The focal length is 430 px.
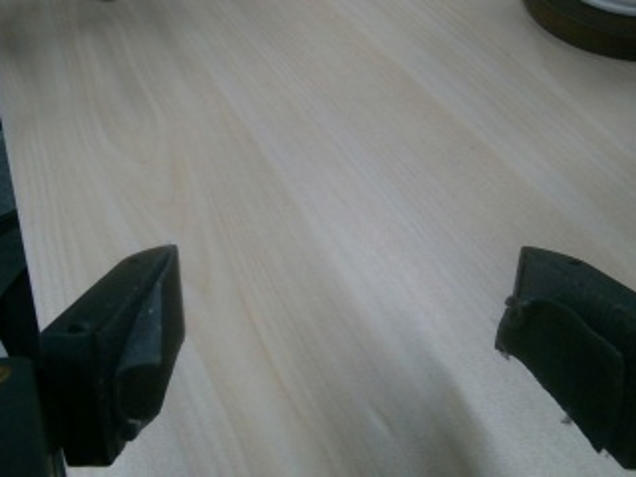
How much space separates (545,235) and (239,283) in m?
0.113

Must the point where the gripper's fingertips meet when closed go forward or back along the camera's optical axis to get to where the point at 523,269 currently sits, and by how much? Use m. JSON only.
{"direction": "back", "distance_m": 0.023}

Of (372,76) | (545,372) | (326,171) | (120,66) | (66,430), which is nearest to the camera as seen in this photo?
(66,430)

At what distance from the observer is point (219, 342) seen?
150 millimetres

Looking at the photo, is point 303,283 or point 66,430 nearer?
point 66,430

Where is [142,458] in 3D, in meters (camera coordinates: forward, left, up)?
(0.133, 0.055, -0.069)

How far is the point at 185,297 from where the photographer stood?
6.34 inches

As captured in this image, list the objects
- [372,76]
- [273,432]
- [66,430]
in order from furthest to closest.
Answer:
[372,76], [273,432], [66,430]

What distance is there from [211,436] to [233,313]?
4.1 cm

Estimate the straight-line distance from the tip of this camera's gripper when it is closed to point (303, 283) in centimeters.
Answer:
4.9

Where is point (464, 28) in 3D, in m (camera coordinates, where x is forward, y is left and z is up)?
(0.224, -0.075, 0.108)

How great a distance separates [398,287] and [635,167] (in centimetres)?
10.5

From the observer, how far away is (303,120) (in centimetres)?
20.2

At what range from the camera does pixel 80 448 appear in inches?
2.53

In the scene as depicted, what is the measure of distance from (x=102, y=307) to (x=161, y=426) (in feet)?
0.285

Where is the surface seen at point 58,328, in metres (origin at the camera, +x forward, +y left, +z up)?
(0.061, 0.038, -0.013)

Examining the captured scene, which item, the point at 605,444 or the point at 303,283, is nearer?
the point at 605,444

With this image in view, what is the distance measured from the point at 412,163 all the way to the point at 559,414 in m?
0.104

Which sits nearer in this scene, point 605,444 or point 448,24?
point 605,444

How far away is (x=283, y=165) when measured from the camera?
0.189 meters

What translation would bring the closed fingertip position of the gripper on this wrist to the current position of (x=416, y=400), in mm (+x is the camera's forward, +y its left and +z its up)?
(22, -25, -44)

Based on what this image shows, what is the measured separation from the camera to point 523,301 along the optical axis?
8.9 cm

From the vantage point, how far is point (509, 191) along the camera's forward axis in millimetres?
170

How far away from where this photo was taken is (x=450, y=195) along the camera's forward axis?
0.172 meters

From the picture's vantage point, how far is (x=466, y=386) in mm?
135

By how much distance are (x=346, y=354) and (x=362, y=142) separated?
9.5cm

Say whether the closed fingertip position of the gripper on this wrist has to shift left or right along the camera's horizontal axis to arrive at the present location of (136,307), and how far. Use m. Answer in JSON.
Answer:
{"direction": "left", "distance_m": 0.036}
